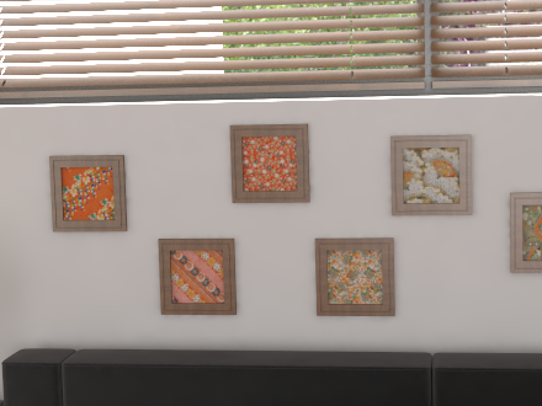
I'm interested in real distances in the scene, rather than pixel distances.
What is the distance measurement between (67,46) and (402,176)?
1063 mm

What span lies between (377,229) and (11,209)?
971 mm

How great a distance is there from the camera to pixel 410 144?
2714 mm

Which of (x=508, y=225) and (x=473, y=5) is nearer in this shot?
(x=508, y=225)

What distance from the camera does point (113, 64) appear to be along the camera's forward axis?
3125 millimetres

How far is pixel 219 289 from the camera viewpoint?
2849 mm

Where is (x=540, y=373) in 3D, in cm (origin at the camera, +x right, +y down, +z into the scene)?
(63, 40, 255)

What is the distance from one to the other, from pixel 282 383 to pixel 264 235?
389 mm

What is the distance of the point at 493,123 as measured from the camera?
2.68 m

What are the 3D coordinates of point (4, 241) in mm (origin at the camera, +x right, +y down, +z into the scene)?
(-709, 103, 2934)

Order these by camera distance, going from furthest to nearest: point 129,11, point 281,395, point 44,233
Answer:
point 129,11
point 44,233
point 281,395

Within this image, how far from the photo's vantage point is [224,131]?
2798 mm

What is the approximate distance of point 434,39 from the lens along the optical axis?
3.00 metres

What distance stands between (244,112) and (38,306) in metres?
0.77

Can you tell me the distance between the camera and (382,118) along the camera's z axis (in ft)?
8.95

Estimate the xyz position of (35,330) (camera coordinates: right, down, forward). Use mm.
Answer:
(-630, 340, 2951)

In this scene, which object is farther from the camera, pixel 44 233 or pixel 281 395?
pixel 44 233

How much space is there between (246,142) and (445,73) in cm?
60

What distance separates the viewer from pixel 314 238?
279 centimetres

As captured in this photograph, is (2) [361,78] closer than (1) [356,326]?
No

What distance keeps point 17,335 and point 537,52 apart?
1.59 meters

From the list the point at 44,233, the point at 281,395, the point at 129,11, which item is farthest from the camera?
the point at 129,11

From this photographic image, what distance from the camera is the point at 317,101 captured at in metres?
2.75
